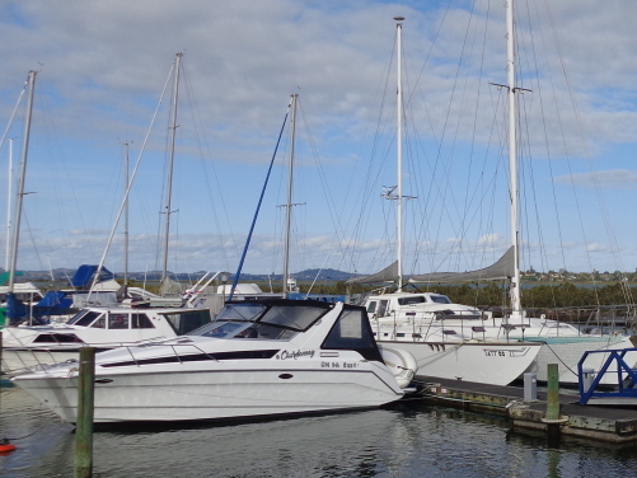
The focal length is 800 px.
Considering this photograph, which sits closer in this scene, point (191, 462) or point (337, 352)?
point (191, 462)

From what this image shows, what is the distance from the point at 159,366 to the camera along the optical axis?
20399mm

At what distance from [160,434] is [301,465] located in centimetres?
459

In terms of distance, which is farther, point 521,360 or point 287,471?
point 521,360

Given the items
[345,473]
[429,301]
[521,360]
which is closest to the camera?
[345,473]

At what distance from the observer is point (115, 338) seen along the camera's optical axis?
27.3 m

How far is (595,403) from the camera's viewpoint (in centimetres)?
2026

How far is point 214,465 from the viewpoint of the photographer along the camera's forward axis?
1743 cm

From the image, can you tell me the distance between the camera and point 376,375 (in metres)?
22.8

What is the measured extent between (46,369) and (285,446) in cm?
627

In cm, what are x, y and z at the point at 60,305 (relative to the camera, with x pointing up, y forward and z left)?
(-278, 3715, 1085)

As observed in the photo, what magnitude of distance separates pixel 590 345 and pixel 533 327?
236 cm

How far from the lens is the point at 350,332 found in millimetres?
22798

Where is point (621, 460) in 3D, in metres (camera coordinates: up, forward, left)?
(-4.73, 16.62, -6.41)

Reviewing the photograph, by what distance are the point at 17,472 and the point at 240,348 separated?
19.5ft

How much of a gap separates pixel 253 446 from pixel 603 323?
1479 cm

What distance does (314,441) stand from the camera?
19.5m

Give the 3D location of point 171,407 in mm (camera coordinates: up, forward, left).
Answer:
(-4019, 20573, 3424)

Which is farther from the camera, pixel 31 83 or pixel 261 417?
pixel 31 83

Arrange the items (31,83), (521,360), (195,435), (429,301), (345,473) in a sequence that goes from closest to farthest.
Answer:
1. (345,473)
2. (195,435)
3. (521,360)
4. (429,301)
5. (31,83)

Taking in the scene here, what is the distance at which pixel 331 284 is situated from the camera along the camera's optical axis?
55.8m

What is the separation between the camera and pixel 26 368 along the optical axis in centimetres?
2785

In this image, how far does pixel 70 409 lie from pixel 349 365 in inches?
271
